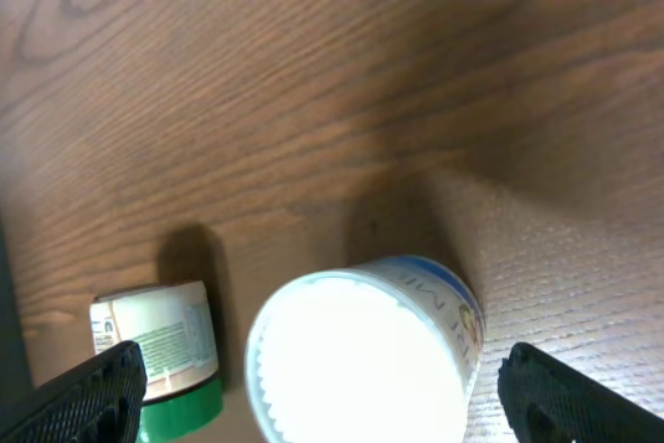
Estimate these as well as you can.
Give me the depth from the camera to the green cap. The green cap lies at roughly 217 mm from the camera.
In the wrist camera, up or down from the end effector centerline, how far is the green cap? The gripper-frame vertical offset from the gripper line to the green cap comes out to 118 mm down.
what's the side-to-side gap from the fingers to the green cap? With respect to the gripper tips, the lateral displacement of the green cap is 79 mm left.
